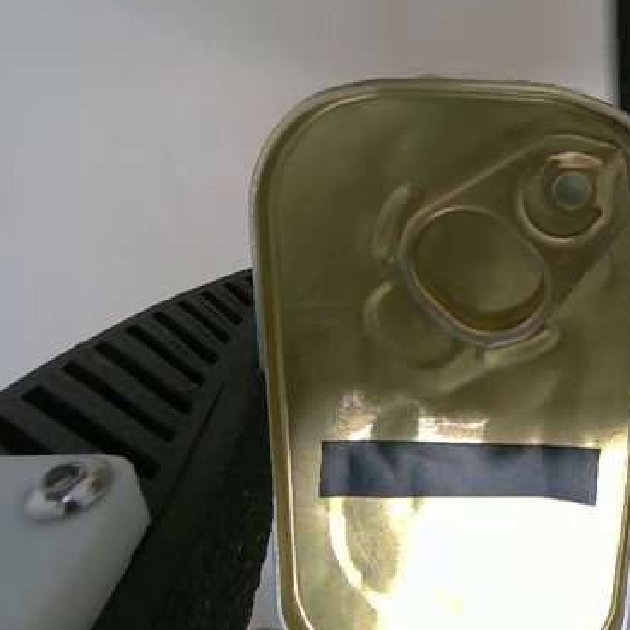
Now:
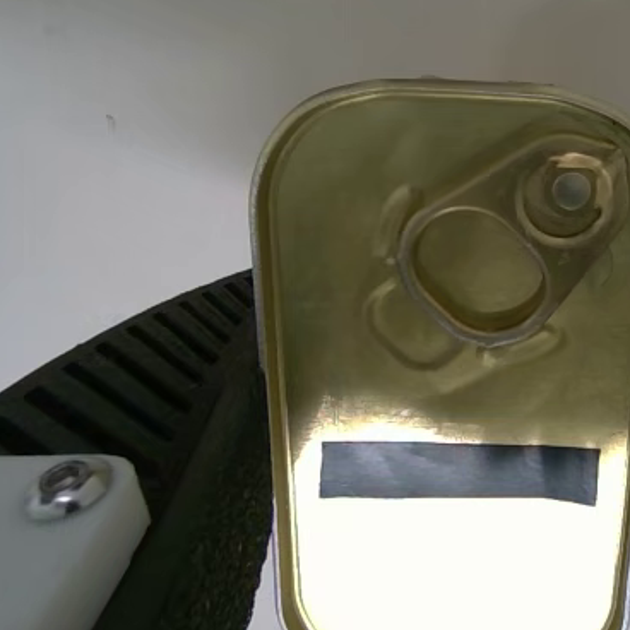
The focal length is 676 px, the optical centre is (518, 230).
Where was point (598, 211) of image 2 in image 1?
moved
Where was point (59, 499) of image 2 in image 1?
on the gripper
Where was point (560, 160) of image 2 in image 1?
moved
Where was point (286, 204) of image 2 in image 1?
on the gripper
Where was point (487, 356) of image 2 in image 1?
moved
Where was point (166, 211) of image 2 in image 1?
out of view
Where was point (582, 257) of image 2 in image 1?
moved
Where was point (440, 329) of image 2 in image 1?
moved
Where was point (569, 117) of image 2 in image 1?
moved
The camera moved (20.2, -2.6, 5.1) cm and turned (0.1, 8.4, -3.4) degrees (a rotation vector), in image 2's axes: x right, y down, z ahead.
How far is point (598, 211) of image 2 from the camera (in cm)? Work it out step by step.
Match in image 1: it moved, so can't triangulate
Depth ≈ 8.6 cm
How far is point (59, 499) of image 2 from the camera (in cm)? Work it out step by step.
Match in image 1: it moves with the camera, so can't triangulate
Depth ≈ 6.1 cm
